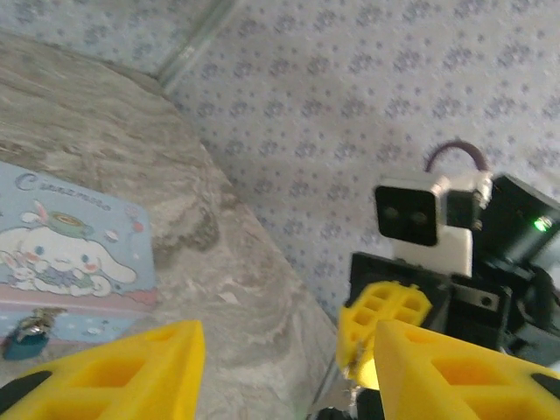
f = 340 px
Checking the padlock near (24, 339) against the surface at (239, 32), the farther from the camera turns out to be the surface at (239, 32).
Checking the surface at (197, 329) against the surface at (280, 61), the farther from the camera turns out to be the surface at (280, 61).
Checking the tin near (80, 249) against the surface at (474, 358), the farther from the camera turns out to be the tin near (80, 249).
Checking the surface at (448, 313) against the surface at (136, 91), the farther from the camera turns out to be the surface at (136, 91).
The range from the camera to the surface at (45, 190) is 0.302 m.
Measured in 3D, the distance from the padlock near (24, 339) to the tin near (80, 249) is 0.078 m.
